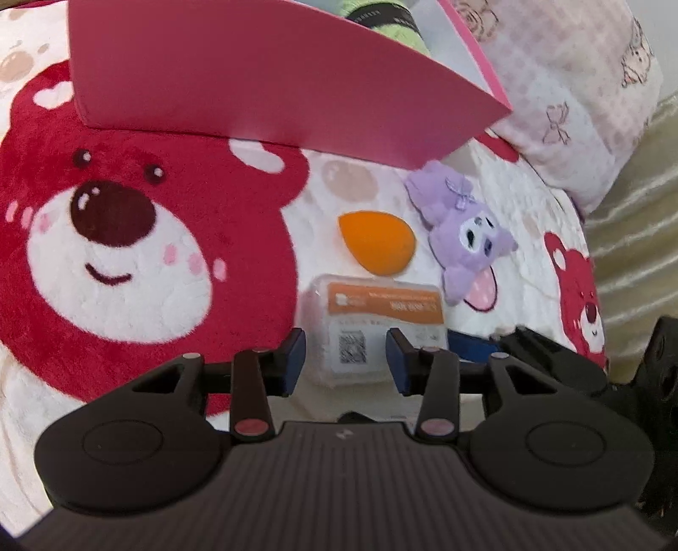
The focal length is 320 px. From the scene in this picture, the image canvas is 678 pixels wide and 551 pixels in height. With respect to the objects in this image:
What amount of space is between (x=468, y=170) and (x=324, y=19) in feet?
0.801

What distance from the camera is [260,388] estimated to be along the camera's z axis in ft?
0.251

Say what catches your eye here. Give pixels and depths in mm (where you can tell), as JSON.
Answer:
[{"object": "orange label", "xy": [381, 305], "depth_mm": 165}, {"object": "open pink box", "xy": [254, 85], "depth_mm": 149}, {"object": "orange egg-shaped sponge", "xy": [375, 246], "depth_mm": 196}, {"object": "purple plush", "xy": [466, 241], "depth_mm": 231}, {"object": "dark band", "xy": [385, 14]}]

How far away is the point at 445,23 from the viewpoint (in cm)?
23.5

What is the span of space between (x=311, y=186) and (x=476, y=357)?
0.159 meters

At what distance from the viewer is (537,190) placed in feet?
1.313

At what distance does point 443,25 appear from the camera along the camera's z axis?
0.238 m

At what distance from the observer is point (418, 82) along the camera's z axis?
16.2cm

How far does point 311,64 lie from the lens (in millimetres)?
141

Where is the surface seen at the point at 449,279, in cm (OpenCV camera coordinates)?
(8.1, 1.4, 22.8)

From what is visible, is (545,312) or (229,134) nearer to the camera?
(229,134)

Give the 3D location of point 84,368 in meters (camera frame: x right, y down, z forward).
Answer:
(-0.121, 0.050, 0.105)

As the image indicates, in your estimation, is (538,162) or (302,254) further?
(538,162)

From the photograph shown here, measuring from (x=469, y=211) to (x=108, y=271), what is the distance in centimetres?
24.9

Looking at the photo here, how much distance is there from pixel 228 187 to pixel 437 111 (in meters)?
0.145

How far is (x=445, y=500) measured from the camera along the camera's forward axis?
4.0 centimetres

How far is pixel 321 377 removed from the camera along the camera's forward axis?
0.467ft

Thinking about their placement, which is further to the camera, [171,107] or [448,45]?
[448,45]
